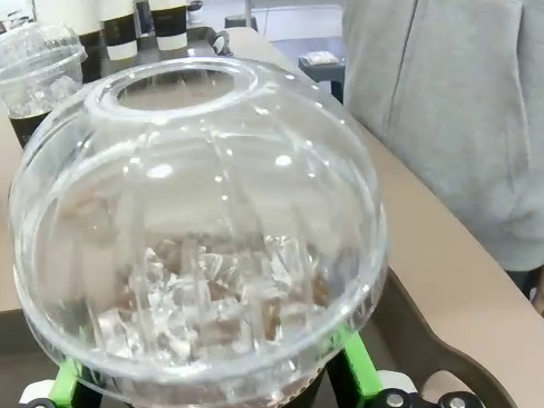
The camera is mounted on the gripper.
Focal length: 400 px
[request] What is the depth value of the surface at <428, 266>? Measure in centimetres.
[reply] 28.2 centimeters
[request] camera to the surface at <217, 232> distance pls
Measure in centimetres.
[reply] 7.5 centimeters
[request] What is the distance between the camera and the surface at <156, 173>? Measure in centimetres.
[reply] 7.5 centimeters
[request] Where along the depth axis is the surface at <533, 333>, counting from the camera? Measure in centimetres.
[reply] 22.2 centimeters
